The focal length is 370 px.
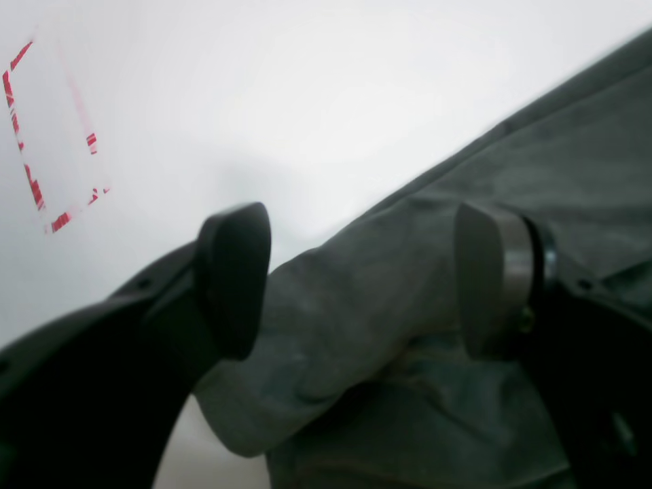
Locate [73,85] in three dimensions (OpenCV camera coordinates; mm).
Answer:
(-189, -120, 304)

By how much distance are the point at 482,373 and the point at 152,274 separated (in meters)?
0.13

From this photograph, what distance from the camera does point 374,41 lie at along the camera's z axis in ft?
0.56

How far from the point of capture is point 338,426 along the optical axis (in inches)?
7.07

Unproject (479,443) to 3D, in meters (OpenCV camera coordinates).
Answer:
(0.062, 0.081, 0.142)

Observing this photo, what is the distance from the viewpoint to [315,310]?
0.18 metres

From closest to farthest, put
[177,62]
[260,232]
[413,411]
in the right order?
1. [260,232]
2. [413,411]
3. [177,62]

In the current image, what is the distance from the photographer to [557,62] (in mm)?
131

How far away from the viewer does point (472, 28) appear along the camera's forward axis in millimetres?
148

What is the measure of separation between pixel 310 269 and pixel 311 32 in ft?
0.39

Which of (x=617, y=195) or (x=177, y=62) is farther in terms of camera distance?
(x=177, y=62)

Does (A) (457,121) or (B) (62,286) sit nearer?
(A) (457,121)

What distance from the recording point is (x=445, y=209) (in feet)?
0.50

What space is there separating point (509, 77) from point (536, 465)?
0.15 meters

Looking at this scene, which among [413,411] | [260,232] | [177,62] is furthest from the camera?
[177,62]

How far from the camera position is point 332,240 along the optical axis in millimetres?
181

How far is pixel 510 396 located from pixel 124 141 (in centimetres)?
28.0

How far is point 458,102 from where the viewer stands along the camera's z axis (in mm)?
151

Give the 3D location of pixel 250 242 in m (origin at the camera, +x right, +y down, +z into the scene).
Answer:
(-0.020, -0.001, 0.106)

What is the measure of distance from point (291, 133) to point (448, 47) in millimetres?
87

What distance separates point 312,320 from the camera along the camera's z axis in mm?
183

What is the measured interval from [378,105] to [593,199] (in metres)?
0.10

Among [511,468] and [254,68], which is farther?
[254,68]
